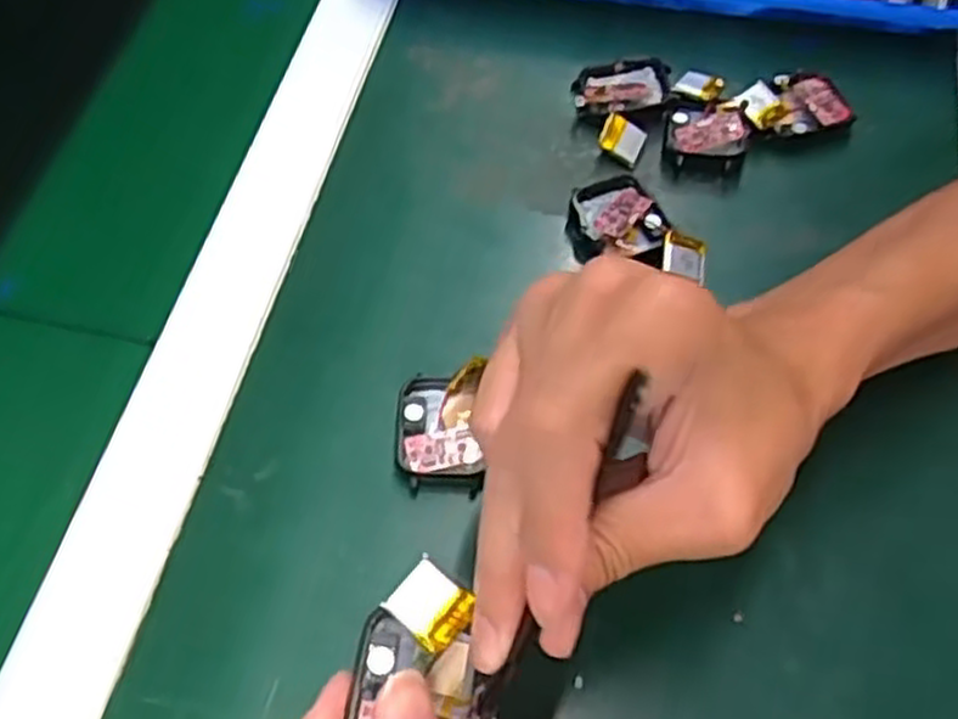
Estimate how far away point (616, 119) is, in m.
0.448
